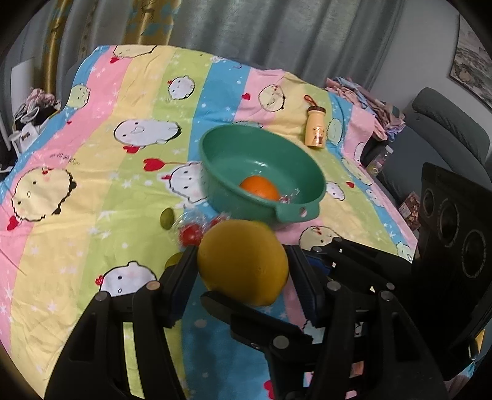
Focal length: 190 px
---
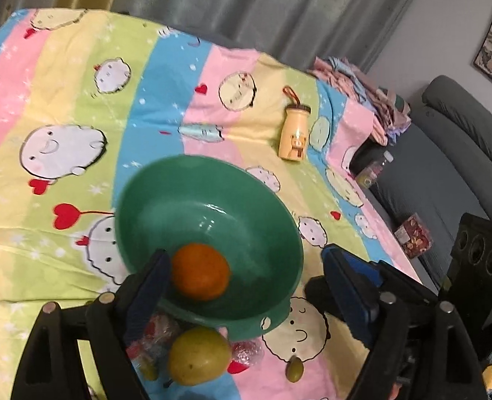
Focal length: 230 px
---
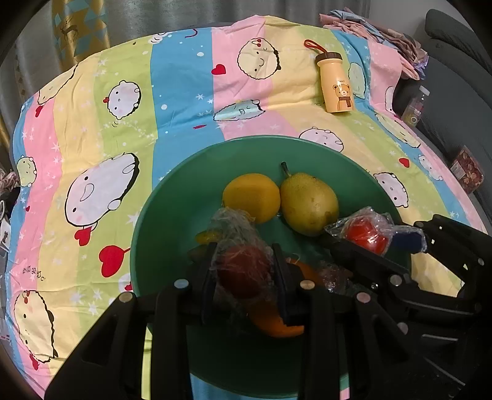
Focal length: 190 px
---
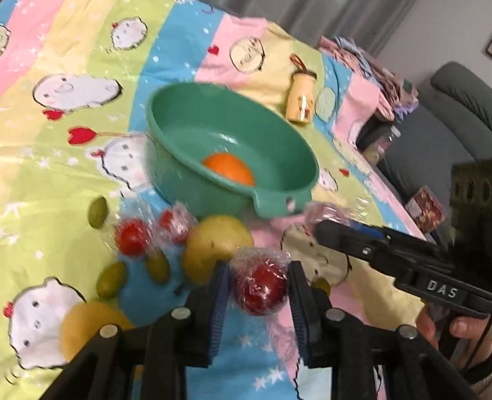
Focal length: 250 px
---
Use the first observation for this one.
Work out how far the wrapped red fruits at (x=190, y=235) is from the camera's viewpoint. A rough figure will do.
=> 21 cm
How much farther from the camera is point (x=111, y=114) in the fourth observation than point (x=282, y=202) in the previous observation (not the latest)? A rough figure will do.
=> 12 cm
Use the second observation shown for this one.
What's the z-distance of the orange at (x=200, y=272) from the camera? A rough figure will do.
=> 21 cm
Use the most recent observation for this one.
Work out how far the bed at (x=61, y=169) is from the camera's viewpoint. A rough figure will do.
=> 20 cm
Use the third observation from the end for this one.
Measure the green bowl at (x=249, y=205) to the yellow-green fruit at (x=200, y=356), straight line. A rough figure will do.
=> 21 cm
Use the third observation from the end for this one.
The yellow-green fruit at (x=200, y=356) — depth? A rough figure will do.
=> 15 cm
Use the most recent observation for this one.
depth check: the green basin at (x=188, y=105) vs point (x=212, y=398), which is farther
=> The green basin at (x=188, y=105)
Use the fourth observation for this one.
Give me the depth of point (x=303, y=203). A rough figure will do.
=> 22 cm
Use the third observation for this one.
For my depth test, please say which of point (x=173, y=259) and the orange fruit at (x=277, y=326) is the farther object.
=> Point (x=173, y=259)
